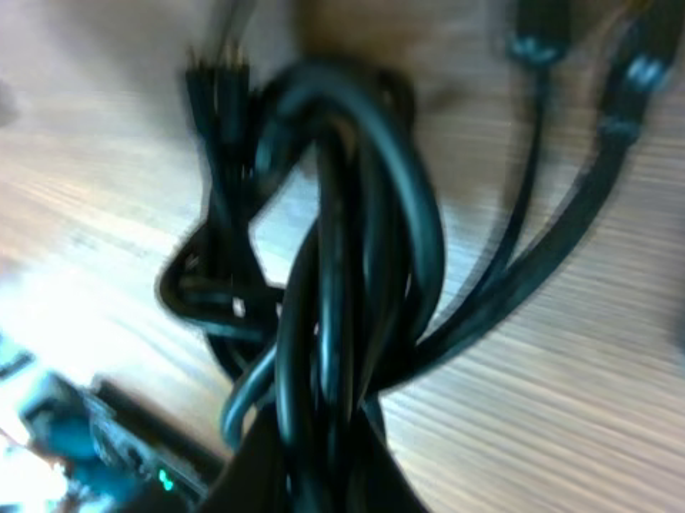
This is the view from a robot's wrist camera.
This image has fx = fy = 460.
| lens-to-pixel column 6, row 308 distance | 54.8 centimetres |
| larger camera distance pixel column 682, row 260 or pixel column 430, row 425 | pixel column 430, row 425 |
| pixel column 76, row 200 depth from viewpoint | 28.9 centimetres |
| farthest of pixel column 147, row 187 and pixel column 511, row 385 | pixel column 147, row 187 |
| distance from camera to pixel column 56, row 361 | 53.5 centimetres |
